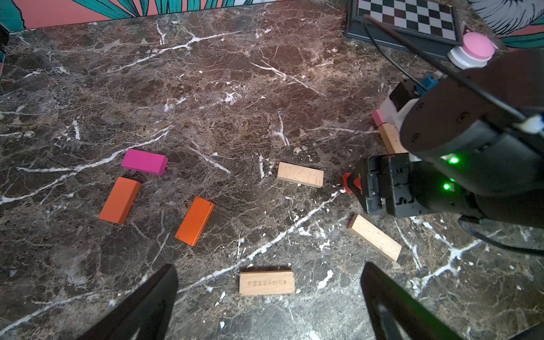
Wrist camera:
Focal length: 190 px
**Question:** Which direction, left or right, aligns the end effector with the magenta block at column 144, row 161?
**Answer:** Should be left.

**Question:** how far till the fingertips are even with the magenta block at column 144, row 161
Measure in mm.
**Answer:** Still 208 millimetres.

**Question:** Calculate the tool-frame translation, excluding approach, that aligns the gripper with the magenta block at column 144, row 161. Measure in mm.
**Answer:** Go 192 millimetres to the left and 43 millimetres down.

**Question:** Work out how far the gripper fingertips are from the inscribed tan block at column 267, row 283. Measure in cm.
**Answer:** About 18.9 centimetres straight-line.

